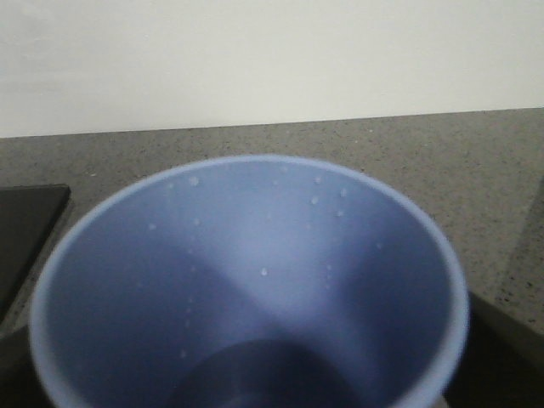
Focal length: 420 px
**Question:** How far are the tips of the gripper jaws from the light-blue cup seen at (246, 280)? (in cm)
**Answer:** approx. 1.2 cm

